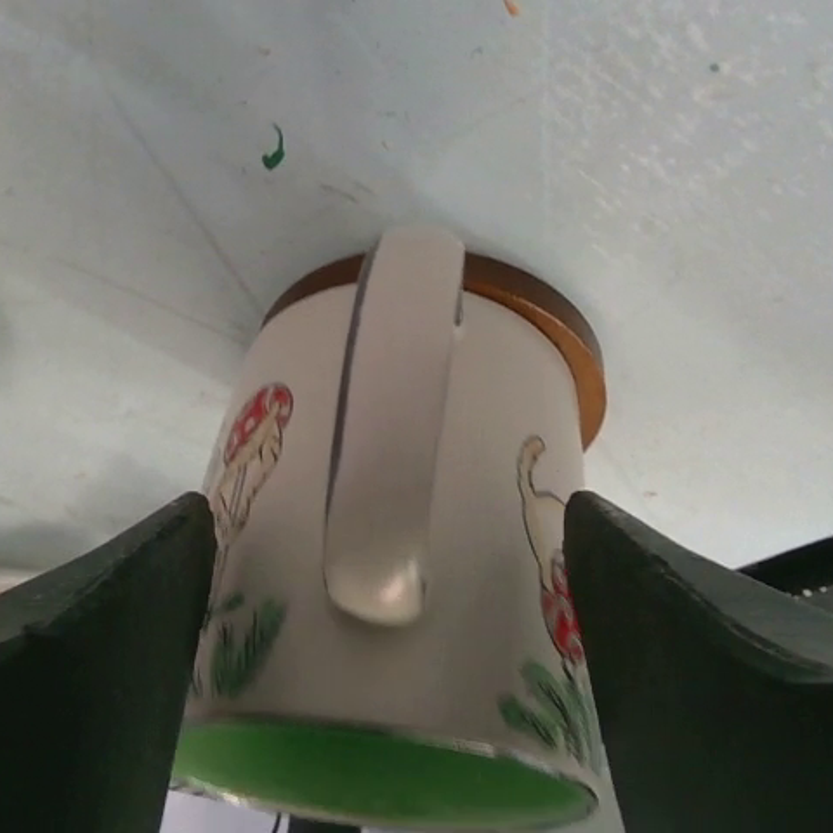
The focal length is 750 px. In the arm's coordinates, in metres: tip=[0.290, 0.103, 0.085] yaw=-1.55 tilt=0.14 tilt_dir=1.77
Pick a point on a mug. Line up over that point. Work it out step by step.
Mug: pixel (391, 707)
Where the gripper would land: (386, 507)
Offset right in the picture ≈ 0.006 m
Offset up in the picture ≈ 0.001 m
Picture right, in the arm's axes = (cos(yaw), sin(yaw)) = (cos(-1.55), sin(-1.55)) = (0.021, -1.000)
Picture up, in the arm's axes = (-sin(yaw), cos(yaw)) = (1.000, 0.021)
Move = offset right · picture right + offset up · picture up = 0.006 · (0.021, -1.000) + 0.001 · (1.000, 0.021) = (0.001, -0.006) m
Goal = tip + move = (0.290, 0.103) + (0.001, -0.006) = (0.291, 0.097) m
Length of the move = √(0.001² + (-0.006)²) = 0.006 m
Lined up already (within 0.02 m)? 0.006 < 0.02, so yes
